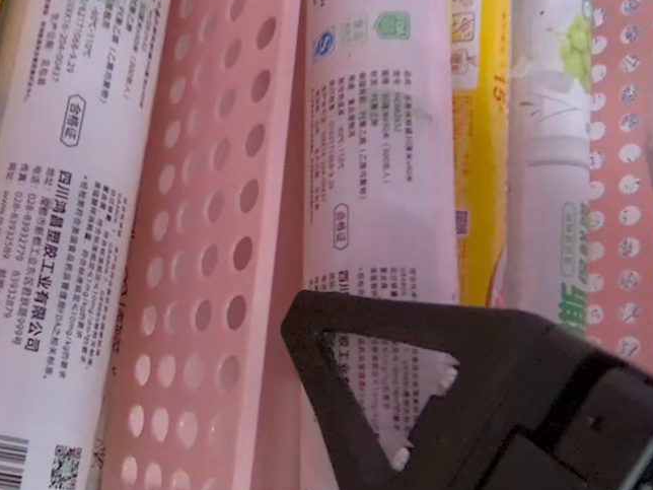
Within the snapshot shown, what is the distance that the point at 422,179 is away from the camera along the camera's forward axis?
22.6cm

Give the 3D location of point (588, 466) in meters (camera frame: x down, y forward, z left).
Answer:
(0.040, 0.144, -0.048)

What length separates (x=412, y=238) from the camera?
219 millimetres

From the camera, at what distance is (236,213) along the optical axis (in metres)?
0.177

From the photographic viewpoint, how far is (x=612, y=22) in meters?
0.406

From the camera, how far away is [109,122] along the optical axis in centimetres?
17.8

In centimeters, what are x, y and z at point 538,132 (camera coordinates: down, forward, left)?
(-4.9, 35.6, -9.4)

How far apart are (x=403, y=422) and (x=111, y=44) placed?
0.125 metres

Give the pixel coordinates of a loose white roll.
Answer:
(62, 118)

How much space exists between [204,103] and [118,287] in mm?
59

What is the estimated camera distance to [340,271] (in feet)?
0.709

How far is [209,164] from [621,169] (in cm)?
25.8

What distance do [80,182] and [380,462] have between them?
0.334ft

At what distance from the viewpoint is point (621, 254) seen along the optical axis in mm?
372

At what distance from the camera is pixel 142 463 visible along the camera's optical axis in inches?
7.29
